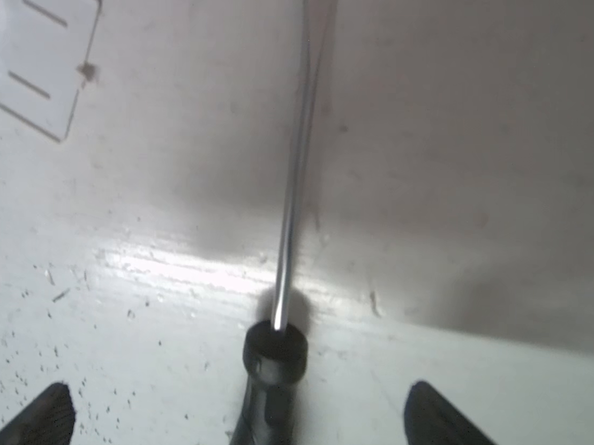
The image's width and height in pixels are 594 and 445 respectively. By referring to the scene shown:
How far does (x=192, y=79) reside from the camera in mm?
102

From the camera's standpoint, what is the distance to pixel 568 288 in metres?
0.114

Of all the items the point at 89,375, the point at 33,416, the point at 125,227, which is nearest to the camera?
the point at 33,416

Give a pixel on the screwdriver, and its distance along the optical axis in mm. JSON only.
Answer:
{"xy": [275, 351], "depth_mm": 115}

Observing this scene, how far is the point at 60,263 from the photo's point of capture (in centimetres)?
13.0

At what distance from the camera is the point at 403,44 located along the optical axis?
9.6 centimetres

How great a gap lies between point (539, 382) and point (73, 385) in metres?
0.174

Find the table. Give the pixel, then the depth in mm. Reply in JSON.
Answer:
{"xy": [507, 407], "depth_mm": 130}

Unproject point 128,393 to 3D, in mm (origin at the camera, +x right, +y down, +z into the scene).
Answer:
(-72, 68, 149)

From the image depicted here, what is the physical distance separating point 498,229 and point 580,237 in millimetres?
19

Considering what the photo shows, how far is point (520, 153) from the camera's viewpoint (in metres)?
0.103

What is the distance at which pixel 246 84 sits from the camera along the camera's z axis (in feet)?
0.333

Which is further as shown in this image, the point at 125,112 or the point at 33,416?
the point at 125,112

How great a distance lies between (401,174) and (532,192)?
0.107 ft

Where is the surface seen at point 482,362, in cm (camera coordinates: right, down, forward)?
(5.5, 4.0, 12.5)

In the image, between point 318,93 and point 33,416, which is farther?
point 318,93

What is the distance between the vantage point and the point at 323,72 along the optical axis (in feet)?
0.327

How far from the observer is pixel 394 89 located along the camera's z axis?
0.100 metres

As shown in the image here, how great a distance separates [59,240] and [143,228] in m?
0.037
